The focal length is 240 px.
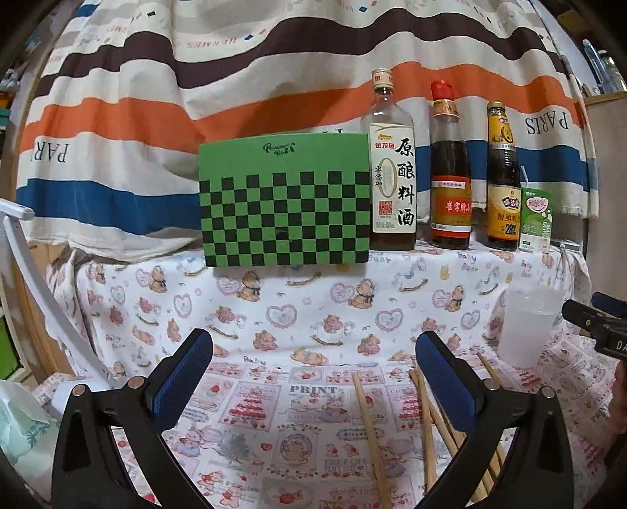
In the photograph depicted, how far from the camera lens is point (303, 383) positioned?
26.2cm

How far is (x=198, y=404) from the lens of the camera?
0.694ft

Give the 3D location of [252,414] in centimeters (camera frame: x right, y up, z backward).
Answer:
(-6.2, -15.8, -20.7)

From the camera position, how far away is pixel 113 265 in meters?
0.267

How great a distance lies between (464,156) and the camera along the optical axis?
26.9 centimetres

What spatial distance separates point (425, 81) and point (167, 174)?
16.01 inches

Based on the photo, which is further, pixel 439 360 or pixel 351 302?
pixel 351 302

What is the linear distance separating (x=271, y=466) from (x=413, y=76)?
1.639 feet

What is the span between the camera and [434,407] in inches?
7.83

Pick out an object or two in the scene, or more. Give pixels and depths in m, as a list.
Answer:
- green checkered box (285, 199): 0.226 m

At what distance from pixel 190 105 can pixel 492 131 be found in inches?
18.12

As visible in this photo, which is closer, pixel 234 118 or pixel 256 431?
pixel 256 431

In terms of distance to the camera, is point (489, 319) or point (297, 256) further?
point (489, 319)

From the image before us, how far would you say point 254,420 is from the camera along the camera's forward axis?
0.199 metres

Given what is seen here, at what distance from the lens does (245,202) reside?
0.226 m

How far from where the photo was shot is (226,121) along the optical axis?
270 mm

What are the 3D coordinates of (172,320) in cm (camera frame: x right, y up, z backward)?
(-18.9, -8.0, -28.0)

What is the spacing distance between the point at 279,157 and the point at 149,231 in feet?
0.742
